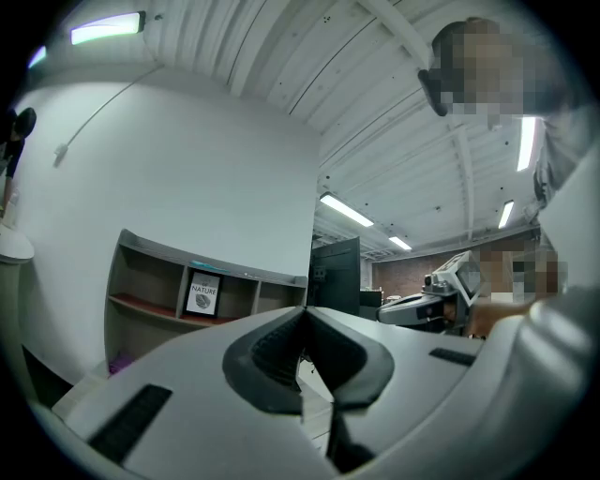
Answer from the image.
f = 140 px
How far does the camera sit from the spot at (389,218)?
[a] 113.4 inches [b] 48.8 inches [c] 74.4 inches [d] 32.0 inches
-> [a]
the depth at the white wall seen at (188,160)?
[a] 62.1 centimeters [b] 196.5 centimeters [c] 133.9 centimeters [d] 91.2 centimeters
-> [a]
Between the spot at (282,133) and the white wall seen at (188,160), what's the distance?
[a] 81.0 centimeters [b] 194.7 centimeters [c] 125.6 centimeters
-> [a]
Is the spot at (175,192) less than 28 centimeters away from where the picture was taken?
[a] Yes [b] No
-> [b]
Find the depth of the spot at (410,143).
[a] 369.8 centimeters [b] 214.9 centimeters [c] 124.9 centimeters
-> [c]
